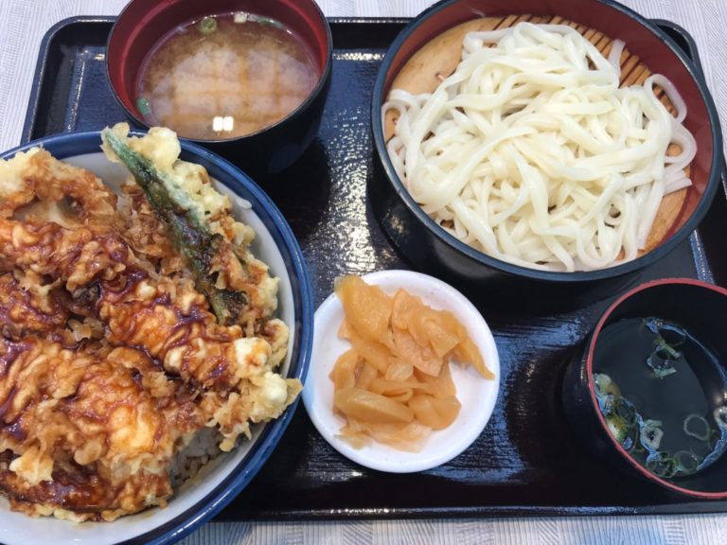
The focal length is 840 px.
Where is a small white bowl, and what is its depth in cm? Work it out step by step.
Position in the image: (462, 377)
Edge pixels: (307, 380), (498, 375)
Span in pixels = sqrt((498 - 307)^2 + (380 - 375)^2) = 191 px
Real span: about 9.8 cm
Depth = focal length * real span / span in pixels = 840 * 9.8 / 191 = 43.1 cm
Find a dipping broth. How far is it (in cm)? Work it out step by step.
Position in the image: (225, 77)
Edge pixels: (136, 96), (314, 61)
Span in pixels = sqrt((314 - 136)^2 + (96 - 61)^2) = 181 px
Real span: about 10.1 cm
Depth = focal length * real span / span in pixels = 840 * 10.1 / 181 = 46.9 cm
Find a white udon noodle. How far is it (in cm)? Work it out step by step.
Position in the image: (541, 150)
Edge pixels: (382, 114), (689, 182)
Span in pixels = sqrt((689 - 382)^2 + (182 - 114)^2) = 314 px
Real span: about 17.2 cm
Depth = focal length * real span / span in pixels = 840 * 17.2 / 314 = 46.0 cm
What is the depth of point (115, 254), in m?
0.36
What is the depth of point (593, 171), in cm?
44.7
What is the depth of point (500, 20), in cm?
49.4
